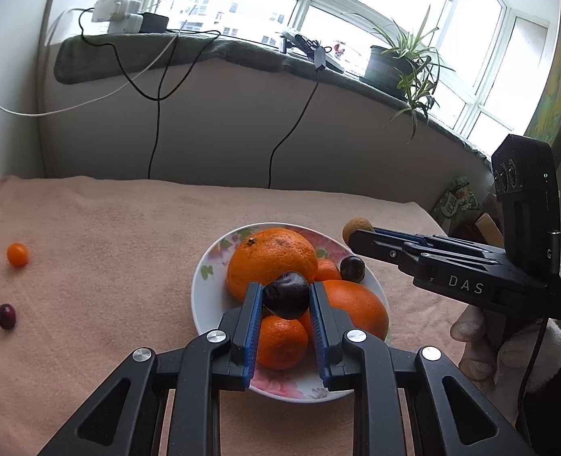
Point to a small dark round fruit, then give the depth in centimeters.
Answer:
(353,268), 23.2 centimeters

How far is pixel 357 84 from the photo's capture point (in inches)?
16.81

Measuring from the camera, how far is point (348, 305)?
0.16 meters

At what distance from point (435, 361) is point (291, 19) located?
1311 mm

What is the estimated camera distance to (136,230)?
0.23m

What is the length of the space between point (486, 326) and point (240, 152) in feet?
1.48

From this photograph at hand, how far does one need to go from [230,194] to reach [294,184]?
236 millimetres

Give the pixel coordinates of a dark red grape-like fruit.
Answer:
[6, 317]

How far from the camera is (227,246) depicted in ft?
0.73

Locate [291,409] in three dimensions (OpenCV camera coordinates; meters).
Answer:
(0.007, 0.137, 0.151)

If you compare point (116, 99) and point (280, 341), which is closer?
point (280, 341)

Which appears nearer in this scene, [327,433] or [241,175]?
[327,433]

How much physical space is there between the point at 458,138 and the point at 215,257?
2.610ft

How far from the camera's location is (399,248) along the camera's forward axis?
0.15m

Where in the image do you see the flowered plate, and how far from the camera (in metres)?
[206,276], 0.195 metres

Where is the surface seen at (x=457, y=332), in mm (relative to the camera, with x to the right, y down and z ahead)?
(124, 74, 130)

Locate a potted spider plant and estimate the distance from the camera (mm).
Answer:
(403, 62), 408 mm

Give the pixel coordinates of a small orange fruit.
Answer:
[18, 254]

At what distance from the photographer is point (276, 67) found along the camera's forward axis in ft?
1.20

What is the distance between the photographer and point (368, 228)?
184mm

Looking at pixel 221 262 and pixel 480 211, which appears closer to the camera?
pixel 221 262

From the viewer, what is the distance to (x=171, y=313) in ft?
0.61

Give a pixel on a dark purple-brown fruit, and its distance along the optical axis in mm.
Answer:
[287, 294], 116 mm
